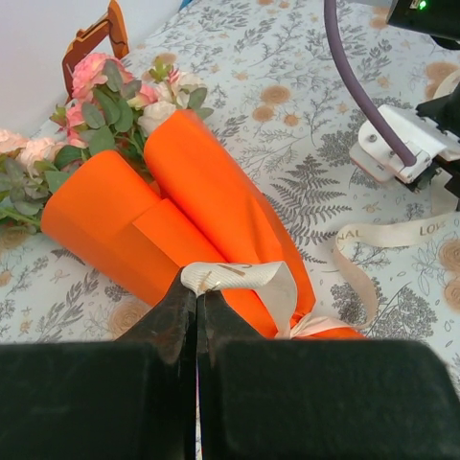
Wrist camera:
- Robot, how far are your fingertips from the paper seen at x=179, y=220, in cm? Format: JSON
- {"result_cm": 16.6}
